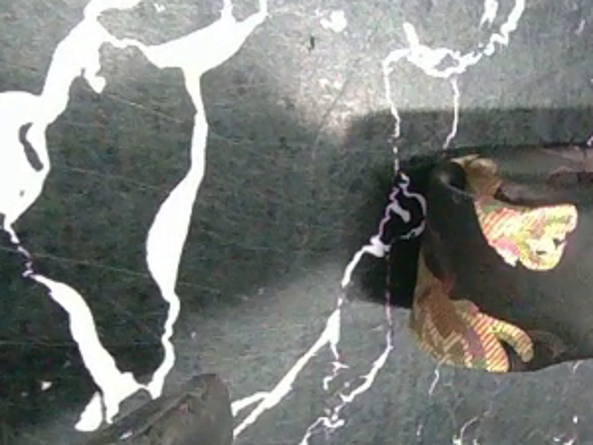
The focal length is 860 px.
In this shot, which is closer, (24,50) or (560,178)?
(24,50)

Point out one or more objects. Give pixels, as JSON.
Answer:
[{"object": "tie", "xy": [572, 258]}]

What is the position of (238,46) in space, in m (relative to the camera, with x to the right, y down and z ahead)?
(-0.009, -0.029, 0.150)

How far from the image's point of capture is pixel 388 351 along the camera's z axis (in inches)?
7.25

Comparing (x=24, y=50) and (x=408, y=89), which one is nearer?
(x=24, y=50)

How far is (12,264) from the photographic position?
148 mm

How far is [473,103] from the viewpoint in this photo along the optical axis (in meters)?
0.171

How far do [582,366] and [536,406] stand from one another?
16mm

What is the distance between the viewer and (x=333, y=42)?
0.510 feet

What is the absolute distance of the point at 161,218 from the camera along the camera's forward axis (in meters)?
0.155

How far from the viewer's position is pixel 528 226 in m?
0.147

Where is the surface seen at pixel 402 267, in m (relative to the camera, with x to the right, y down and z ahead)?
(0.023, 0.010, 0.178)

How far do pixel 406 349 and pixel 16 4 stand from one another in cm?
10.0

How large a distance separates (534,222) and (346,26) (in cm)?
4.8

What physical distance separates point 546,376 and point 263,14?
0.375 ft

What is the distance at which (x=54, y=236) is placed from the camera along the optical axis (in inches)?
5.88

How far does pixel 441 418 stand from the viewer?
197 millimetres
